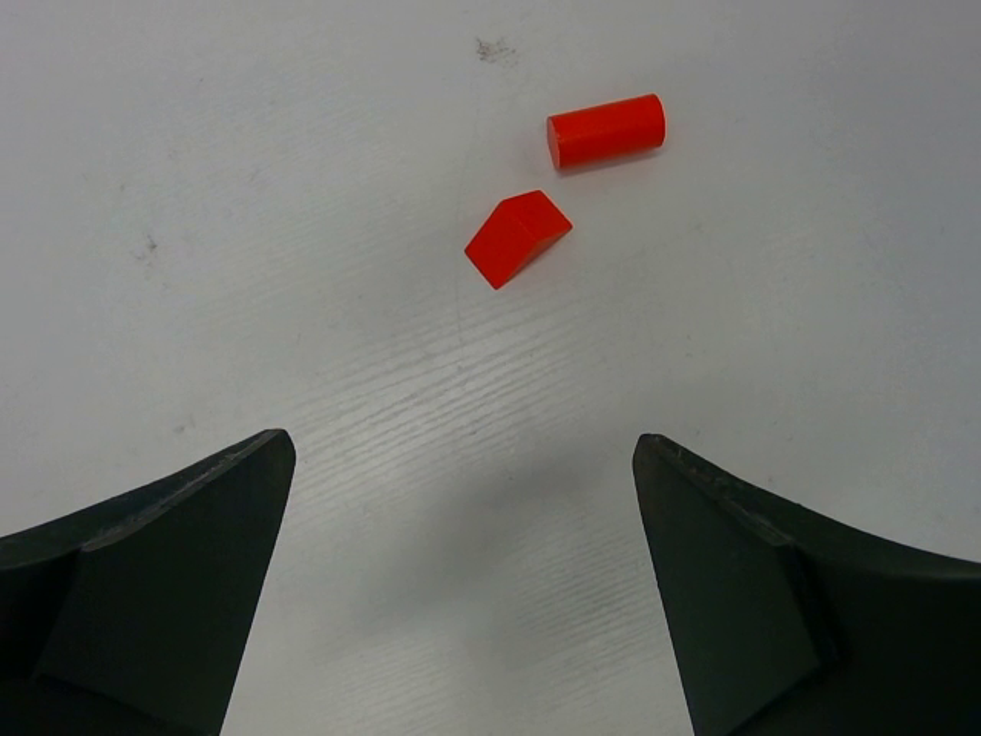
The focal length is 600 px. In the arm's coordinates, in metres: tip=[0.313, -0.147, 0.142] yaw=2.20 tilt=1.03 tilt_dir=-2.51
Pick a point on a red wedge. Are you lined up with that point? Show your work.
Red wedge: pixel (517, 238)
Where the gripper would land if lowered straight down: (474, 456)
Offset right in the picture ≈ 0.019 m
Offset up in the picture ≈ 0.095 m
Picture right, in the arm's axes = (cos(yaw), sin(yaw)) = (cos(2.20), sin(2.20)) = (-0.589, 0.808)
Picture up, in the arm's axes = (-sin(yaw), cos(yaw)) = (-0.808, -0.589)
Move = offset right · picture right + offset up · picture up = 0.019 · (-0.589, 0.808) + 0.095 · (-0.808, -0.589) = (-0.088, -0.041) m
New position = tip + move = (0.313, -0.147) + (-0.088, -0.041) = (0.225, -0.188) m
Length of the move = √((-0.088)² + (-0.041)²) = 0.097 m
Lined up (within 0.02 m)? 0.097 ≥ 0.02, so no
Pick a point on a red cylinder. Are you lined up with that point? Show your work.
Red cylinder: pixel (607, 131)
Where the gripper would land if lowered straight down: (474, 456)
Offset right in the picture ≈ 0.060 m
Offset up in the picture ≈ 0.145 m
Picture right, in the arm's axes = (cos(yaw), sin(yaw)) = (cos(2.20), sin(2.20)) = (-0.589, 0.808)
Picture up, in the arm's axes = (-sin(yaw), cos(yaw)) = (-0.808, -0.589)
Move = offset right · picture right + offset up · picture up = 0.060 · (-0.589, 0.808) + 0.145 · (-0.808, -0.589) = (-0.152, -0.037) m
New position = tip + move = (0.313, -0.147) + (-0.152, -0.037) = (0.161, -0.184) m
Length of the move = √((-0.152)² + (-0.037)²) = 0.156 m
Lined up (within 0.02 m)? 0.156 ≥ 0.02, so no
